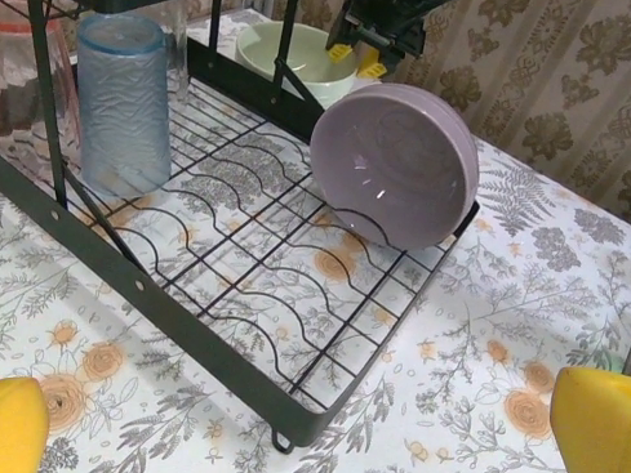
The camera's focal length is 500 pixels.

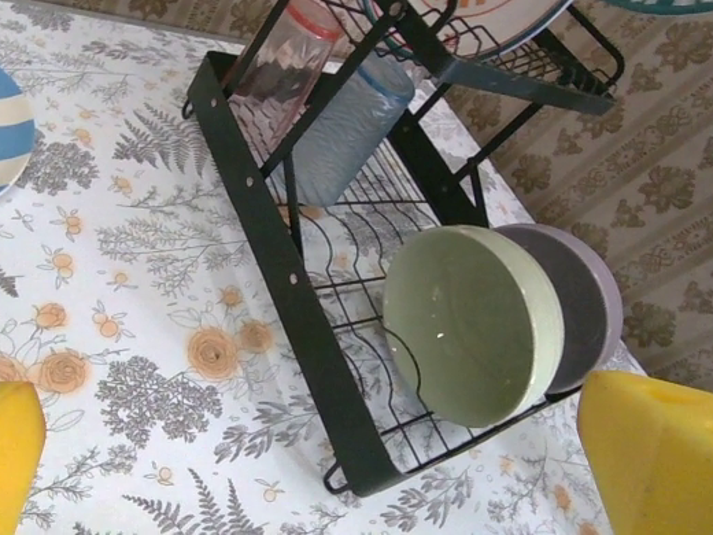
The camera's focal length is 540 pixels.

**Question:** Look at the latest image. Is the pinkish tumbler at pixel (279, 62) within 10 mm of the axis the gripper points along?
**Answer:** No.

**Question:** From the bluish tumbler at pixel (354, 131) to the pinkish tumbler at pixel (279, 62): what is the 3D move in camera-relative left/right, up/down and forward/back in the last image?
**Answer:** Left 66 mm, up 61 mm, forward 6 mm.

